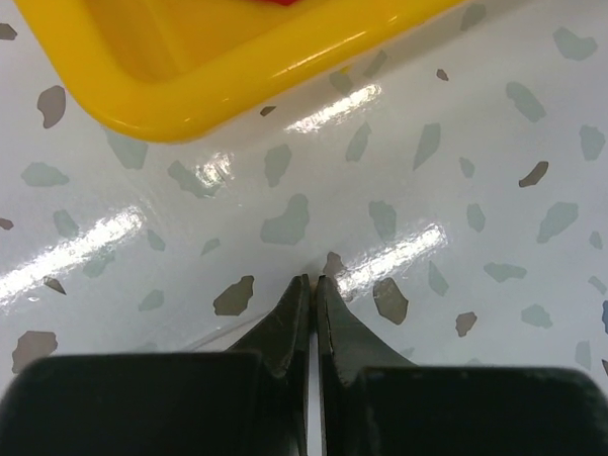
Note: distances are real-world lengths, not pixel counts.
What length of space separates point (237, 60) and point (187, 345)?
0.110m

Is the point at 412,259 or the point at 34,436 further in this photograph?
the point at 412,259

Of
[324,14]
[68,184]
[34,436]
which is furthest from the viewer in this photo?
[68,184]

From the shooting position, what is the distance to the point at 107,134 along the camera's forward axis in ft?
0.455

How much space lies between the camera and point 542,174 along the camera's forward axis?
0.153m

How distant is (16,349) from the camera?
0.147m

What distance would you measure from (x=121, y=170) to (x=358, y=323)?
0.099 m

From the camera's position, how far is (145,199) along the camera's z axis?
14.3 cm

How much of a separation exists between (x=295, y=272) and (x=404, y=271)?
1.67 inches

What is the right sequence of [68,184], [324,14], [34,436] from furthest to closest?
[68,184] > [324,14] > [34,436]

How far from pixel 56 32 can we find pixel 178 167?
0.060 m

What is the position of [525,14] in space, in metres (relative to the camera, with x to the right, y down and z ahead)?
(0.081, -0.078, 0.143)

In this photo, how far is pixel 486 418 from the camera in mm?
29

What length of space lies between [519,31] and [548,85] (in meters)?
0.023

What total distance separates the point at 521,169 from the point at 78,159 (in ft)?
0.535

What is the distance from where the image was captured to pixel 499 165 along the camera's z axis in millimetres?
151

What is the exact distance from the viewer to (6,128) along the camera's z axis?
0.136 metres

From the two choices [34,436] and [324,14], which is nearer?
[34,436]

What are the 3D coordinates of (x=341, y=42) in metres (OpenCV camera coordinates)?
(0.008, -0.039, 0.085)

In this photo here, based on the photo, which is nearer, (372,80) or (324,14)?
(324,14)

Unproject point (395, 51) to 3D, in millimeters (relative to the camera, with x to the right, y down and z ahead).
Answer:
(32, -63, 142)

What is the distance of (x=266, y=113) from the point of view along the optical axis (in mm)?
142

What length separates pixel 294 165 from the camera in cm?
14.5
